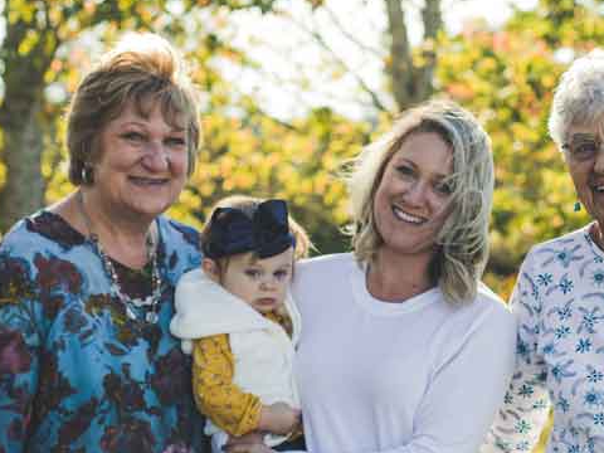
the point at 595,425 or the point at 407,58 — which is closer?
the point at 595,425

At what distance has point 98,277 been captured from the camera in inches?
115

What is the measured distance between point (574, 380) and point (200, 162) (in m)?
5.66

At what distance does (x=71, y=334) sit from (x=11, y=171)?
15.5ft

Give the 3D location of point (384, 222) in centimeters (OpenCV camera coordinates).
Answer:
(20, -1, 304)

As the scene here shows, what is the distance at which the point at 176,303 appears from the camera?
307 centimetres

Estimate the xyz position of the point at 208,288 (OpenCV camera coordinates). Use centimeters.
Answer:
(-23, 15, 306)

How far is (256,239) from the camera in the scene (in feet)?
10.1

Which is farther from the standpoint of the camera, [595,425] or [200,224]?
[200,224]

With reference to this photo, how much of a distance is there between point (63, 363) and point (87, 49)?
4.97 metres

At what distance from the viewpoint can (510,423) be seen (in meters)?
3.35

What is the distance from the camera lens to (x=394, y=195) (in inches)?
119

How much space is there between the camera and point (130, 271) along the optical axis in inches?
119

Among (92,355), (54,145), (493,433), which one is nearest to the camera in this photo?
(92,355)

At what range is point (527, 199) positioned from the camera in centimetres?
798

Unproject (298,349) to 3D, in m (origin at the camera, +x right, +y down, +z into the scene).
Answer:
(-0.01, 0.30, 3.08)

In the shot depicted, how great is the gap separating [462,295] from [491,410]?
28 centimetres

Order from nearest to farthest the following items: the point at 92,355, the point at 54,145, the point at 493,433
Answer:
the point at 92,355 < the point at 493,433 < the point at 54,145

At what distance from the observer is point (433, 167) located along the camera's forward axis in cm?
300

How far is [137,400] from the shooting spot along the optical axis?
2.90m

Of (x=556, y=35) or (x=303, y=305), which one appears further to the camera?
(x=556, y=35)

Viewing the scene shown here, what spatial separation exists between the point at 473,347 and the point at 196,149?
0.84 metres

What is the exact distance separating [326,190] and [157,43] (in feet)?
16.7
